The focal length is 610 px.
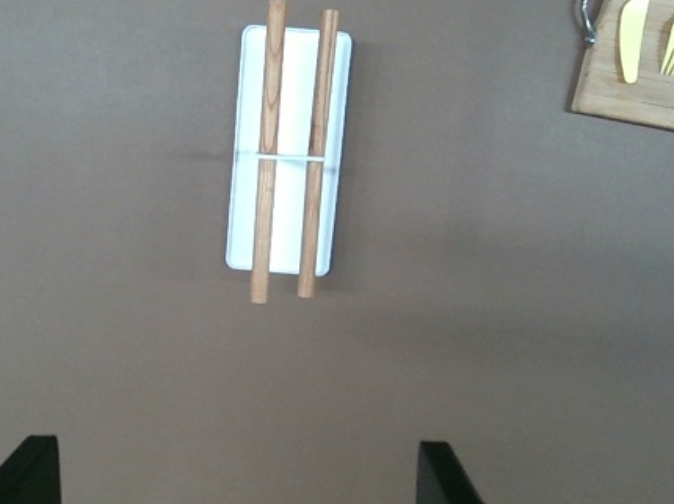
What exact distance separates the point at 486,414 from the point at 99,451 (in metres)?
0.424

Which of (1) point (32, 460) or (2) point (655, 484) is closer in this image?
(1) point (32, 460)

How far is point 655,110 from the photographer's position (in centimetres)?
61.8

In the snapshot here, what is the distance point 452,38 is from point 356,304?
0.923ft

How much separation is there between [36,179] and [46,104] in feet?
0.250

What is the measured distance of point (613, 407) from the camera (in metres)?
0.684

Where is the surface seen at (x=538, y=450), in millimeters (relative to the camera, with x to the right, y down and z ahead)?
(218, 216, 686)

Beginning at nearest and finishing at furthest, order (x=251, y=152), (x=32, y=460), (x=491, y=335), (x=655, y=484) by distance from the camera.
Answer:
(x=32, y=460) → (x=251, y=152) → (x=491, y=335) → (x=655, y=484)

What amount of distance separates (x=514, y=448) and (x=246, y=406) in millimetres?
296

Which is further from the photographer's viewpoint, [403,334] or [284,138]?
[403,334]

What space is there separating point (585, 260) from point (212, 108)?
0.412 metres

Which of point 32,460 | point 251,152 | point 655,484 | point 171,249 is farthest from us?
point 655,484

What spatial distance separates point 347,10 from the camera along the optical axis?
1.925 feet

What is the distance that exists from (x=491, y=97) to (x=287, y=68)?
0.667 feet

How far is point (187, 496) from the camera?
66.4 centimetres

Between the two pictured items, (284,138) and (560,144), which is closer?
(284,138)

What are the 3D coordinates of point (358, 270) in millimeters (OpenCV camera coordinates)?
(21, 18, 634)

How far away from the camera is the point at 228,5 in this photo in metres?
0.576

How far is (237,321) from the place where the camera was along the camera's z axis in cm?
63.3

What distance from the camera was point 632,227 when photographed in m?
0.650

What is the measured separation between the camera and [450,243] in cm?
63.7

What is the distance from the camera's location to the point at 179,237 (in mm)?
613

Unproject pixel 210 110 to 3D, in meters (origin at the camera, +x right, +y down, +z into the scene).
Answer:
(-0.126, -0.141, 0.593)
